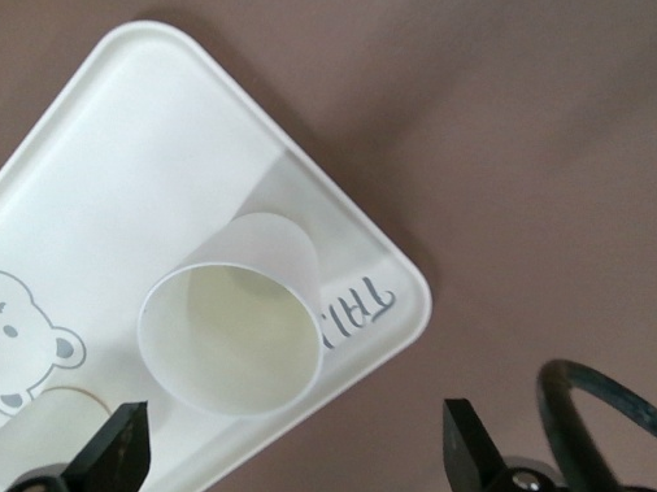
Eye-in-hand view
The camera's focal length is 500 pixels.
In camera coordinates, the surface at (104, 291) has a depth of 0.30 m.
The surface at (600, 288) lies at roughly 0.28 m from the camera.
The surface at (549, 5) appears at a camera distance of 0.22 m.
